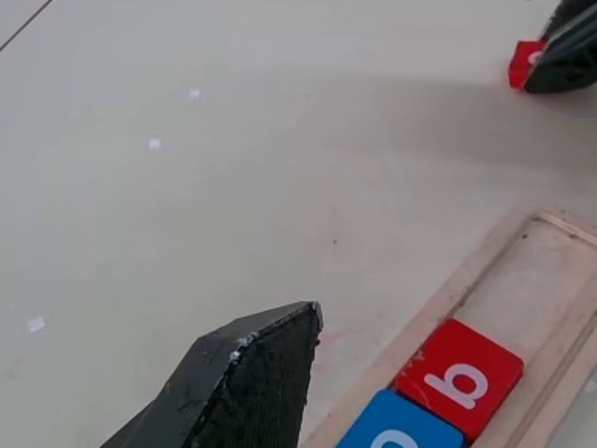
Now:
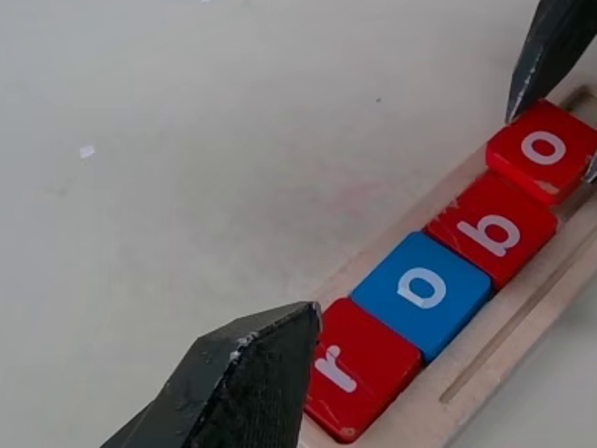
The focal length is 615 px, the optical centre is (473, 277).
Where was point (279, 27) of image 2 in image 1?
[230, 171]
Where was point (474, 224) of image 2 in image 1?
[441, 376]
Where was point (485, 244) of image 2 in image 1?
[453, 397]
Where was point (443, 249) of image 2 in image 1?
[412, 406]
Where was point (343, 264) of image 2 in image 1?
[311, 429]
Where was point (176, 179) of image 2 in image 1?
[132, 349]
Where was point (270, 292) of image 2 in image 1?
out of view
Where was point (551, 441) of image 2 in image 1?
out of view
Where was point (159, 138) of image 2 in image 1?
[112, 304]
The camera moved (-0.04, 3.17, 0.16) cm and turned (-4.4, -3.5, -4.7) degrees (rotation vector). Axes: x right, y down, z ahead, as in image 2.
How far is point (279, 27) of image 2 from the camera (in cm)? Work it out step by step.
Match in image 1: (230, 171)
Lens distortion: small
Corrected for the turn = (230, 171) rotated by (4.4, 3.5, 4.7) degrees = (280, 106)
Parallax in y = 106 - 27 = 79 px
Pixels from centre = 106 - 277 = -171 px
Depth = (focal length × move down - pixels from centre × move ahead) / parallax = (615 × 3.17 - (-171) × 0.16) / 79 = (1949.55 - (-27.36)) / 79 = 1976.91 / 79 = 25.0 cm
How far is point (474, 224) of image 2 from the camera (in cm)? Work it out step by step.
Match in image 1: (441, 376)
Lens distortion: small
Corrected for the turn = (441, 376) rotated by (4.4, 3.5, 4.7) degrees = (473, 327)
Parallax in y = 327 - 224 = 103 px
Pixels from centre = 327 - 277 = 50 px
Depth = (focal length × move down - pixels from centre × move ahead) / parallax = (615 × 3.17 - 50 × 0.16) / 103 = (1949.55 - 8) / 103 = 1941.55 / 103 = 18.8 cm
